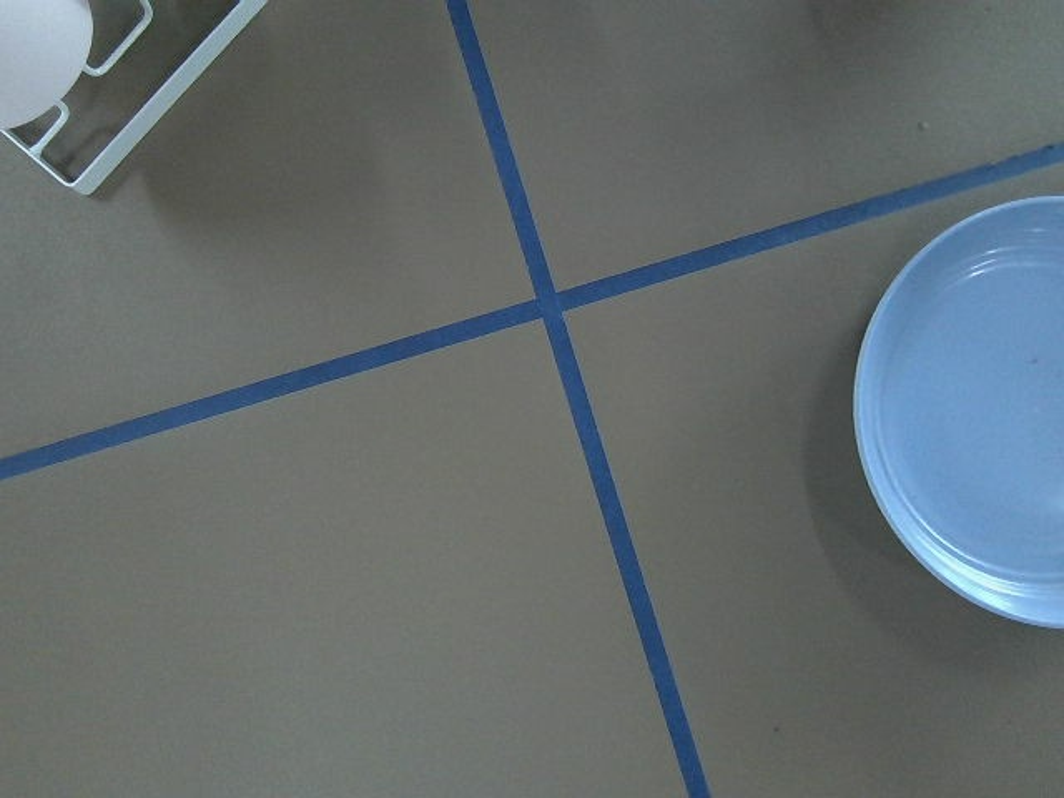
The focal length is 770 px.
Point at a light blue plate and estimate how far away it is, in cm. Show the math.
Pixel: (981, 416)
Edges: (958, 223), (958, 592)
Size in the image = 592 − 223 = 369 px
Physical size ≈ 17.1 cm
Depth = focal length × physical size / size in the image = 770 × 17.1 / 369 = 35.7 cm
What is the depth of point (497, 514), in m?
0.38
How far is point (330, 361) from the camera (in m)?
0.38
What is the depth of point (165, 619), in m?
0.37
